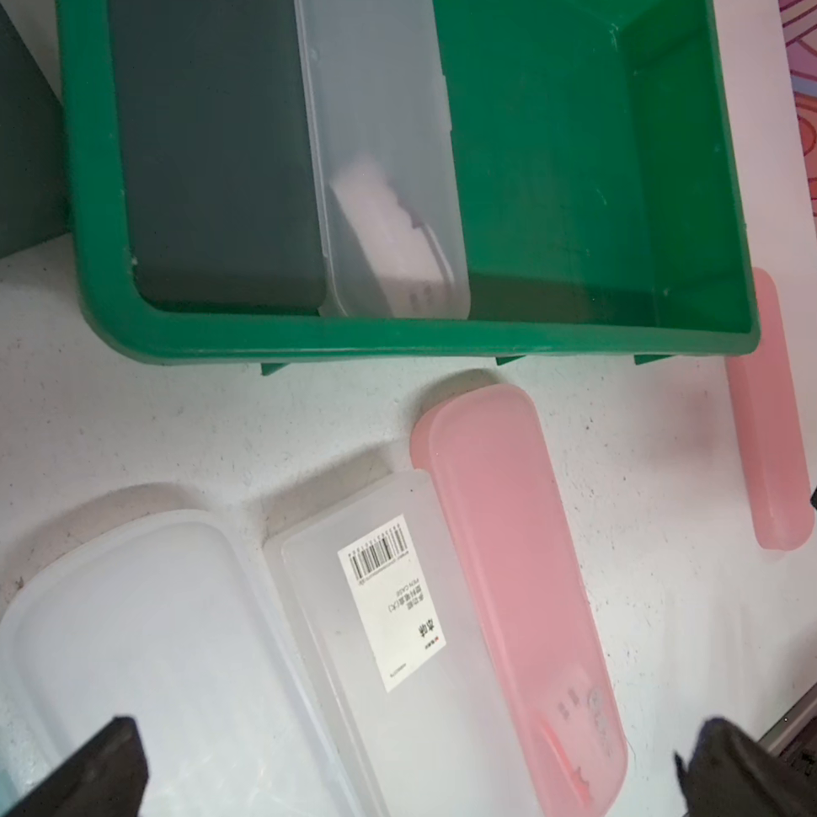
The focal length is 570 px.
Query: Which is farther from the spot the photo was taken from, the pink pencil case at pixel (476, 437) or the barcode label at pixel (381, 563)? Reply in plain English.
Result: Between the pink pencil case at pixel (476, 437) and the barcode label at pixel (381, 563), the object deeper in the scene is the pink pencil case.
Query: Need the barcode label at pixel (381, 563)'s length. Reply in plain English.
Result: Taking its longest dimension, the barcode label at pixel (381, 563) measures about 0.055 meters.
Query: How much distance lies between the pink pencil case at pixel (476, 437) and the barcode label at pixel (381, 563), point to point? Reply in plain English.
Result: The pink pencil case at pixel (476, 437) and the barcode label at pixel (381, 563) are 0.080 meters apart.
Query: What's the distance to the green storage box at pixel (600, 202) from the camera position? Reply in plain English.
Result: The range from the camera to the green storage box at pixel (600, 202) is 0.368 meters.
